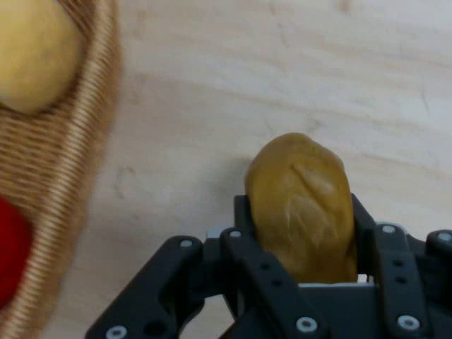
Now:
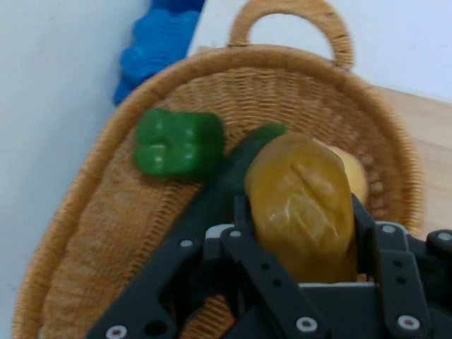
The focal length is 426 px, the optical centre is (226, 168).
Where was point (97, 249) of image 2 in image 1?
out of view
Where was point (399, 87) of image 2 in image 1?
out of view
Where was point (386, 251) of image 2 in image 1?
on the gripper
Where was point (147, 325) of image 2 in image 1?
on the gripper
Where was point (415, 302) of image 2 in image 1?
on the gripper
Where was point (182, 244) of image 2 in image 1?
on the gripper
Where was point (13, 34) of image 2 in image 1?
out of view
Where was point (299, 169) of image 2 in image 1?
moved
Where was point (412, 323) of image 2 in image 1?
on the gripper
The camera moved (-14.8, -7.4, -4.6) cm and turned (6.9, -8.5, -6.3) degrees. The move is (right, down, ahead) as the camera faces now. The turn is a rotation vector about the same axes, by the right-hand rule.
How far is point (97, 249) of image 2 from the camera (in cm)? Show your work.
In image 1: out of view, so can't triangulate
Depth by eye ~ 39.3 cm
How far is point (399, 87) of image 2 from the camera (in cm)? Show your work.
In image 1: out of view, so can't triangulate
Depth by eye ~ 41.8 cm
